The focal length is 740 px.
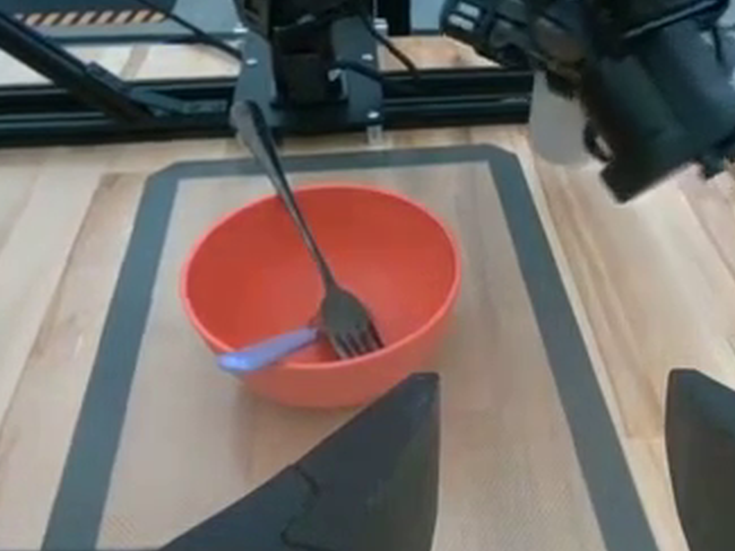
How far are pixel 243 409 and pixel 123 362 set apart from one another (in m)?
0.09

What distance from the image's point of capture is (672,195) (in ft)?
1.82

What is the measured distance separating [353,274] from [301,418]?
103 mm

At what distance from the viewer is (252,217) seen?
45.6 centimetres

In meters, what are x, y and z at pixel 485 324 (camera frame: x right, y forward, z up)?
(0.077, 0.469, -0.031)

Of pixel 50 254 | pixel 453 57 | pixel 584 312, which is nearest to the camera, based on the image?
pixel 584 312

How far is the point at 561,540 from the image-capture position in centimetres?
35.5

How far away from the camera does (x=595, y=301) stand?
1.558 feet

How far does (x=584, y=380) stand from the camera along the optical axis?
0.43 metres

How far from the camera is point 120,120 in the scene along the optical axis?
647 mm

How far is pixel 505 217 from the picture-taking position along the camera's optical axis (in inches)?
21.53

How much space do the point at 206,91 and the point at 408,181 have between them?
215mm

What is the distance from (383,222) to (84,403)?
20.0cm

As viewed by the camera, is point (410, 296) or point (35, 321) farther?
point (35, 321)

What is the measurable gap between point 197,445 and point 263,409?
0.04 metres

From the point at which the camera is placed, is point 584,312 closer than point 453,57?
Yes

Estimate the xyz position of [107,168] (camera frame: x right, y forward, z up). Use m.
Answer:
(-0.204, 0.627, 0.086)

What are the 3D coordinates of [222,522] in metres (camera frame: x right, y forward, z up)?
(-0.012, 0.065, -0.021)

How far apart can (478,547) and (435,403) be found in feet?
0.95

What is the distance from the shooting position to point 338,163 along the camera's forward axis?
0.61 meters

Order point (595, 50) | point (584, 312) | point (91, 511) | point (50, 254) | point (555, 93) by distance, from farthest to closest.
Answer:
1. point (50, 254)
2. point (584, 312)
3. point (555, 93)
4. point (91, 511)
5. point (595, 50)

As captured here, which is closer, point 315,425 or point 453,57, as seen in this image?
point 315,425

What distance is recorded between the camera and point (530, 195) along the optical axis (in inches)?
22.32
